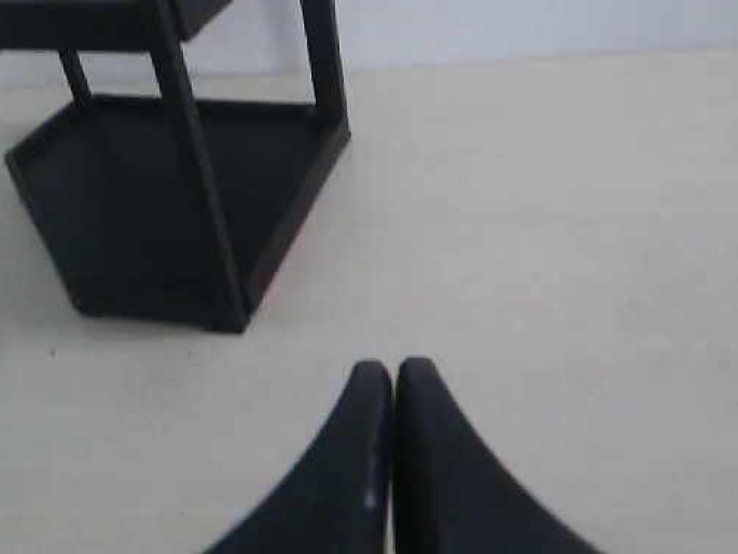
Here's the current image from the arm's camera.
Q: So how far away from us is pixel column 375, row 56 in this picture, in cm? No need to be exact. Tell me briefly.
A: Estimated at 67 centimeters.
Q: Is pixel column 690, row 81 more than 150 centimeters from where the picture was taken? (Y/N)
A: N
Q: Depth reading at pixel column 294, row 237, in cm? No need to be exact. Answer in a sentence.
A: It's about 47 centimeters away.
Q: Estimate depth: pixel column 99, row 340. In cm, please. No need to be exact. Tell me briefly.
A: About 42 centimeters.
Q: Compare pixel column 564, row 240 with pixel column 620, row 337: which one is closer to the camera? Tell me briefly.
A: Pixel column 620, row 337.
